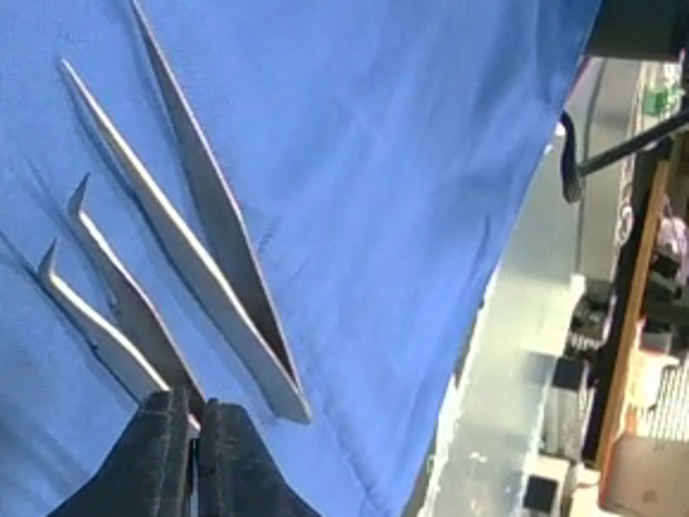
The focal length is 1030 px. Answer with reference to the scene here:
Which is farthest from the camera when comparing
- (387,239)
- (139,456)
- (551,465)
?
(551,465)

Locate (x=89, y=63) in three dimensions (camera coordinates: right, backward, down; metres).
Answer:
(-0.038, -0.151, -0.029)

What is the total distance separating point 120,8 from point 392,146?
15.9cm

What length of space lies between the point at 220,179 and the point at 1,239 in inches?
2.33

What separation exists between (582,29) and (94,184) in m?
0.38

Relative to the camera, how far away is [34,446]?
152mm

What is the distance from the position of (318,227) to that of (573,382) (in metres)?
0.71

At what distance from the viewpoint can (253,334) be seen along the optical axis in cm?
21.2

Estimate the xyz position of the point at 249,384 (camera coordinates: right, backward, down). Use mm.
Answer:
(-22, -235, 29)

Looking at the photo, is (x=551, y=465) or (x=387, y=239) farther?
(x=551, y=465)

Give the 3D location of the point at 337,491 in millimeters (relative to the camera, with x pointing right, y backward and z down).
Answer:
(-3, -314, 71)

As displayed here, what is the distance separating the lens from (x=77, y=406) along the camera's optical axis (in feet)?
0.54

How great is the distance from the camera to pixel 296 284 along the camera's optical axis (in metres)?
0.25

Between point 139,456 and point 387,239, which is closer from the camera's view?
point 139,456

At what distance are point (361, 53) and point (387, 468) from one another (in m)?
0.16

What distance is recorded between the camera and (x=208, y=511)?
0.321 feet

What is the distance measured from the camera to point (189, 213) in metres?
0.19

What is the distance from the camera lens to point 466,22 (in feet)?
1.23

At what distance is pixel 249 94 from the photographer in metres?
0.21

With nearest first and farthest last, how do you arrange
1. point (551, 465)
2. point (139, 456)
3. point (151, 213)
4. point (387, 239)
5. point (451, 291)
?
point (139, 456), point (151, 213), point (387, 239), point (451, 291), point (551, 465)

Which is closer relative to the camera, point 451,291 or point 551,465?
point 451,291

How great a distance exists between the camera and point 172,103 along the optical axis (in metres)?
0.17

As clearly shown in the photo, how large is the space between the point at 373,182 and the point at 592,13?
249 millimetres
